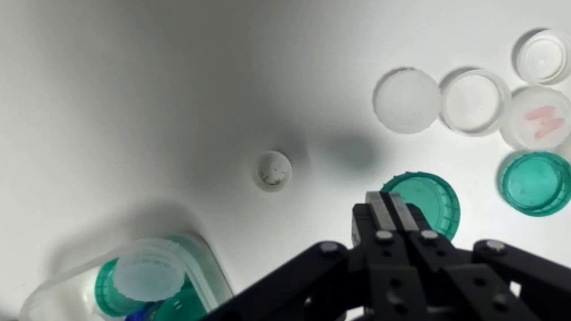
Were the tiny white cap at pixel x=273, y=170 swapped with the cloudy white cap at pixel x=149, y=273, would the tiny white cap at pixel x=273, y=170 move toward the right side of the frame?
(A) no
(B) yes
(A) no
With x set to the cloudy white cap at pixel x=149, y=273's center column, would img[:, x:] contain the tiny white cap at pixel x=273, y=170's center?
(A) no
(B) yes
(B) yes
